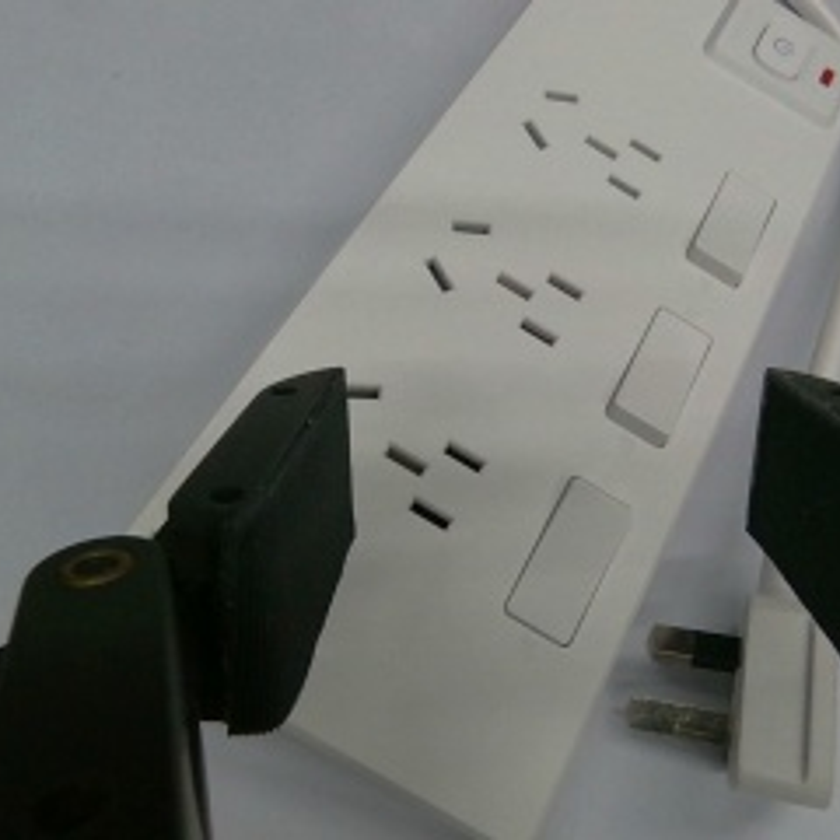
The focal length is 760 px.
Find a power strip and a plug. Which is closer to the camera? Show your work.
Power strip: pixel (537, 306), depth ~ 15.5 cm
Plug: pixel (775, 726), depth ~ 13.1 cm
Depths: 13.1 < 15.5
Answer: plug
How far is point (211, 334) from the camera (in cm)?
16.3
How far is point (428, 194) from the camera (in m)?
0.159
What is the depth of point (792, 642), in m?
0.135
